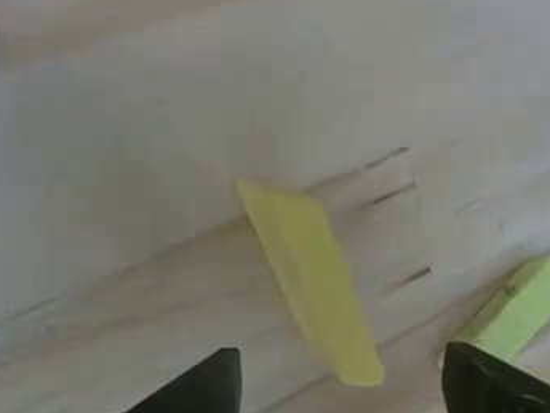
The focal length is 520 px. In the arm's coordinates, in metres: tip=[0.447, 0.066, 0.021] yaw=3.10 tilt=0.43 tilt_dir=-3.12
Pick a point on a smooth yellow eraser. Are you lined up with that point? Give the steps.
Smooth yellow eraser: pixel (288, 218)
Spot straight below the gripper: (298, 320)
Offset right in the picture ≈ -0.004 m
Offset up in the picture ≈ 0.027 m
Picture right, in the arm's axes = (cos(yaw), sin(yaw)) = (cos(3.10), sin(3.10)) = (-0.999, 0.042)
Picture up, in the arm's axes = (-sin(yaw), cos(yaw)) = (-0.042, -0.999)
Move = offset right × picture right + offset up × picture up = -0.004 × (-0.999, 0.042) + 0.027 × (-0.042, -0.999) = (0.003, -0.027) m
New position = tip + move = (0.447, 0.066) + (0.003, -0.027) = (0.450, 0.039) m
Length of the move = √(0.003² + (-0.027)²) = 0.027 m
Lined up (within 0.02 m)? 0.027 ≥ 0.02, so no
